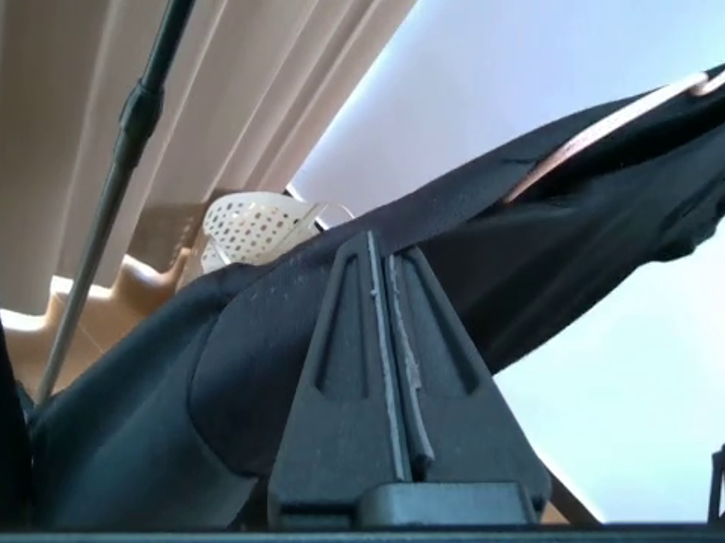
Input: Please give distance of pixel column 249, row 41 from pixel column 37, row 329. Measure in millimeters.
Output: 767
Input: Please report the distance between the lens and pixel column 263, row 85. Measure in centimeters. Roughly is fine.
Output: 92
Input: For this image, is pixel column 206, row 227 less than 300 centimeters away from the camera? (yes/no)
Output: yes
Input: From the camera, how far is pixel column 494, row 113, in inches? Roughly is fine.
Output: 52
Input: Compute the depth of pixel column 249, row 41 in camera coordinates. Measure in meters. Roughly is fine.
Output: 0.81
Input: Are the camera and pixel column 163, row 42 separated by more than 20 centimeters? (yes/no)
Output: yes
